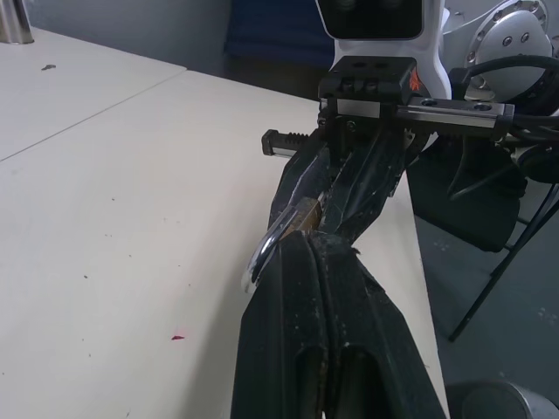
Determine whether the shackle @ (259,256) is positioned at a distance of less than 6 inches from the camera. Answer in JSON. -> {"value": true}
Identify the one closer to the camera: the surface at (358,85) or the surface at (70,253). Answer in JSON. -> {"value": "surface at (358,85)"}
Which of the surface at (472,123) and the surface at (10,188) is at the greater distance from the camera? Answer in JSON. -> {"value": "surface at (10,188)"}
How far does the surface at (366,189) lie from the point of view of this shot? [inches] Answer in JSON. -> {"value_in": 4.6}
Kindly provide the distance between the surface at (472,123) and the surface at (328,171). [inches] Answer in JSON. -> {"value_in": 2.2}
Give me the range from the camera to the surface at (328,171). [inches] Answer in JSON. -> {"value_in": 5.1}
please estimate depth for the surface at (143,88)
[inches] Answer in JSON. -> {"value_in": 18.9}
